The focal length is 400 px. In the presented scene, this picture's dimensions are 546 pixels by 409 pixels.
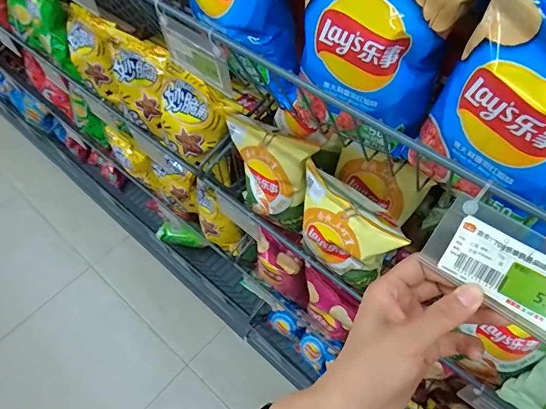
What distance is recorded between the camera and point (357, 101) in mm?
361

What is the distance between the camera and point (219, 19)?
1.349 feet

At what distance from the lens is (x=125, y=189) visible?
5.063 feet

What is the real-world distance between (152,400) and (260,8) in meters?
1.249

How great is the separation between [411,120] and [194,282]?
3.540ft

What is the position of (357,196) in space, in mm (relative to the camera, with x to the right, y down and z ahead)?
(114, -11, 534)

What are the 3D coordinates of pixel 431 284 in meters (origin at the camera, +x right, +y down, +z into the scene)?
(0.118, 0.059, 0.287)

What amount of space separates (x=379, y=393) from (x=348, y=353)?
0.033 m

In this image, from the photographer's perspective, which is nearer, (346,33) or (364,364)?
(364,364)

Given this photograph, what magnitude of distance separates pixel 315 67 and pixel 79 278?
152.5 centimetres

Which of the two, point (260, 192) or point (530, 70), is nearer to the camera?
point (530, 70)

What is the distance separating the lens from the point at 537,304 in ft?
0.782

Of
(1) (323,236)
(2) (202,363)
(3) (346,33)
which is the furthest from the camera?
(2) (202,363)

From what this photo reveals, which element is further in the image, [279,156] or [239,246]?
[239,246]

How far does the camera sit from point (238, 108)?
0.641 meters

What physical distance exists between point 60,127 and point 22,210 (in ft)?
1.729

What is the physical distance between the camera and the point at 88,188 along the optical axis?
1668mm

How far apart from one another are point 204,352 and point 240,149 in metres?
0.928

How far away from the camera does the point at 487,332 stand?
467 millimetres

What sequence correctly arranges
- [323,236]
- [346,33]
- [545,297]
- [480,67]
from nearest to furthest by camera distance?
1. [545,297]
2. [480,67]
3. [346,33]
4. [323,236]

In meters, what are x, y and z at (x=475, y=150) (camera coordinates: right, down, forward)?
(0.155, -0.041, 0.299)

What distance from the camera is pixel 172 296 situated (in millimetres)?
1471

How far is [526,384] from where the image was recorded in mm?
465
